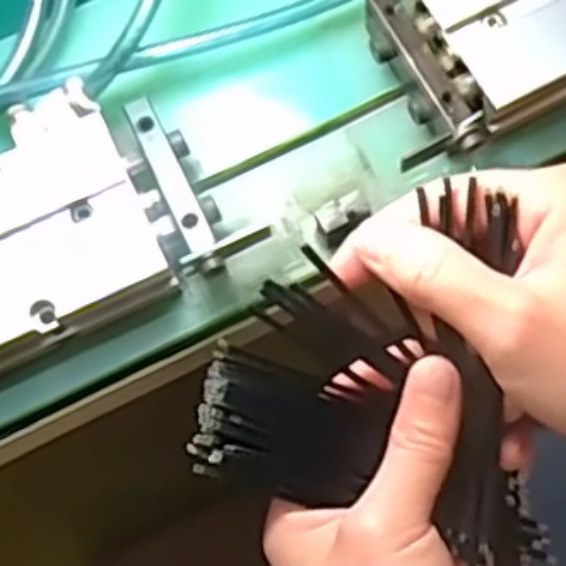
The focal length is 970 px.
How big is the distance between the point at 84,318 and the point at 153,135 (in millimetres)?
57

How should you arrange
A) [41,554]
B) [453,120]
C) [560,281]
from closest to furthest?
[560,281], [453,120], [41,554]

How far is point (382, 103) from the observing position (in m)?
0.305

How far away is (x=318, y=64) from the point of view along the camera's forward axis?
311 millimetres

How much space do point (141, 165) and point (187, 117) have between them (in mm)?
30

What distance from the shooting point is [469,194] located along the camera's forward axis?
0.872 ft

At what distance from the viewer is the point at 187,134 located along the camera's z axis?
0.306 meters

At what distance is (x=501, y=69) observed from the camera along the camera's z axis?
0.281 metres

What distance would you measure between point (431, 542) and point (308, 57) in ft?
0.506

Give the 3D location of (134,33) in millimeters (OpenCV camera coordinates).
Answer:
(-45, -75, 293)

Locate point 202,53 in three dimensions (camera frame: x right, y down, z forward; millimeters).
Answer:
(-26, -74, 310)

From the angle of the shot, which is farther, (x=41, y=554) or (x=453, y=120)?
(x=41, y=554)

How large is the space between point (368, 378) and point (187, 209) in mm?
72

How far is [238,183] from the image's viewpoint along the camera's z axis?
11.98 inches

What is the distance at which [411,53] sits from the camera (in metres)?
0.285

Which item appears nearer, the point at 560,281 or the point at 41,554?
the point at 560,281

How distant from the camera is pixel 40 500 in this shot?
988mm

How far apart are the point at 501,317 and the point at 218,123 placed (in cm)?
11.5

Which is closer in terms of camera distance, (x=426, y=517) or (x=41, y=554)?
(x=426, y=517)

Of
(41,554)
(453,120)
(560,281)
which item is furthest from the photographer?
(41,554)

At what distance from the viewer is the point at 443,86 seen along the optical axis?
0.281m

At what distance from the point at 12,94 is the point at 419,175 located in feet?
0.421

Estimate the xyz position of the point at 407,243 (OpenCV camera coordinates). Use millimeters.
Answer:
(34, -11, 262)
